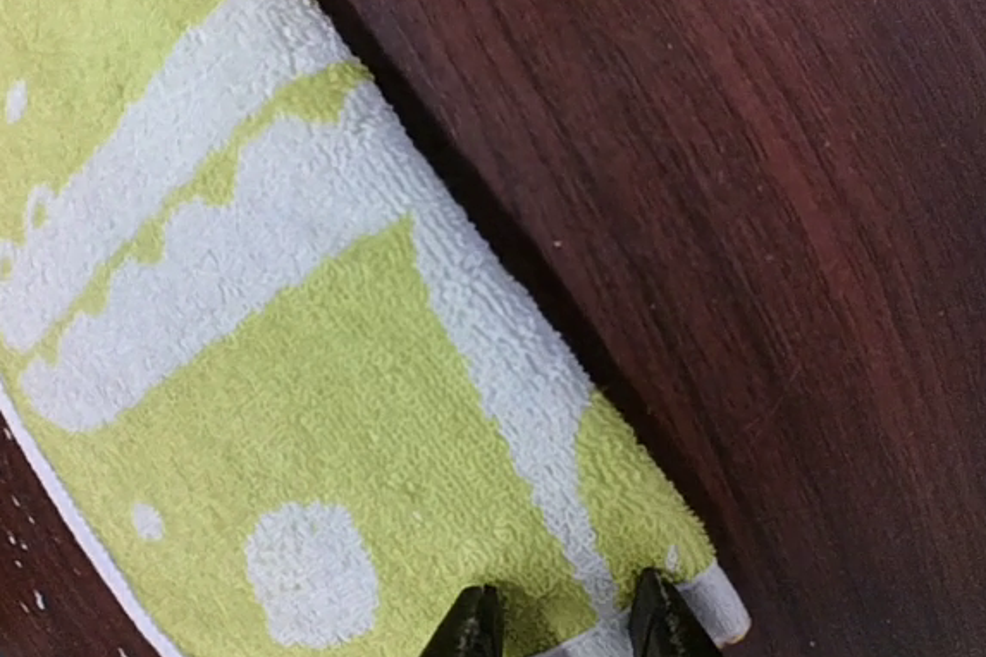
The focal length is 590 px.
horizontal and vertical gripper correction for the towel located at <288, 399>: Left: 0.05 meters and up: 0.03 meters
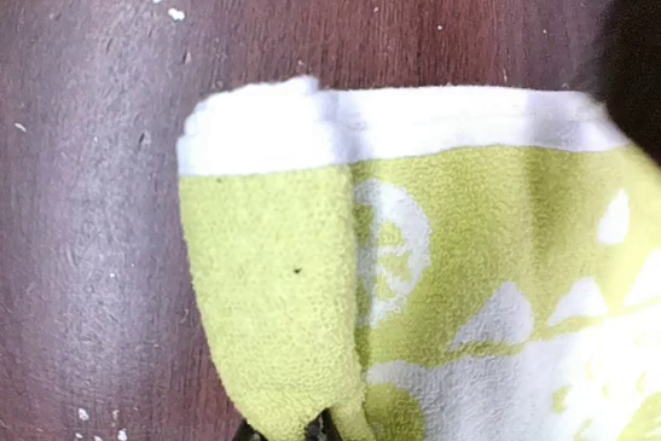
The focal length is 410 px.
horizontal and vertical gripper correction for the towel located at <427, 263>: Right: 0.03 meters and up: 0.04 meters
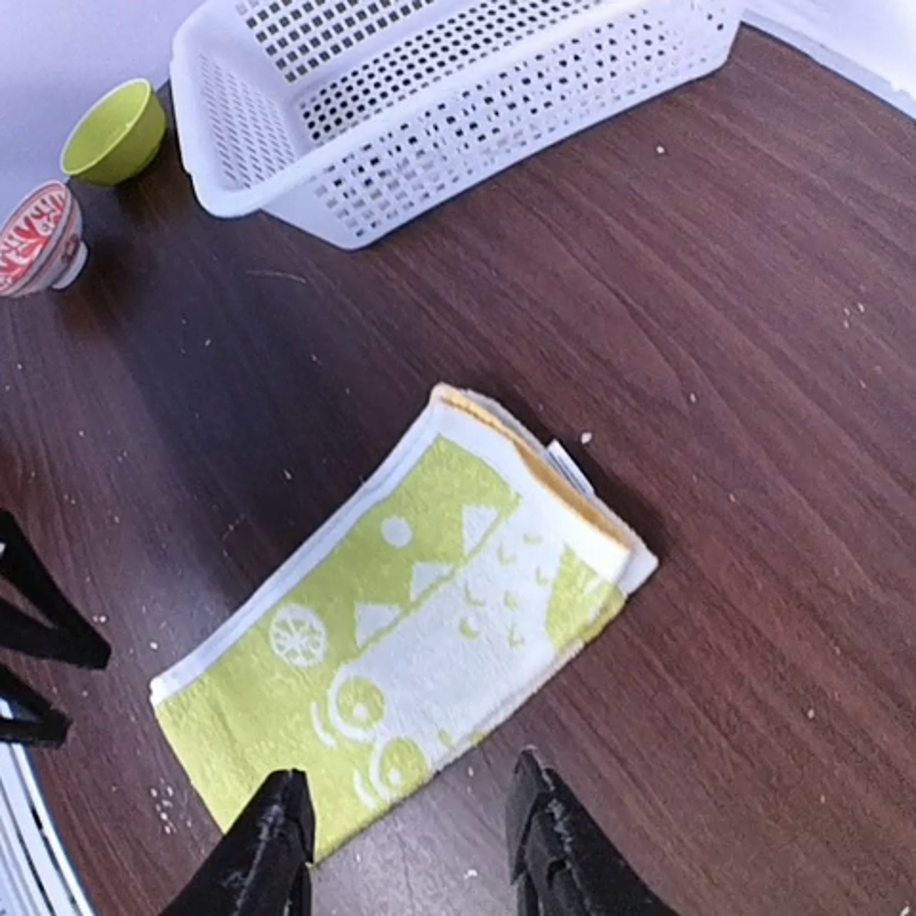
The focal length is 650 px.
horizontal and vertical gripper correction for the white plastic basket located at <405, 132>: Left: 0.00 meters and up: 0.11 meters
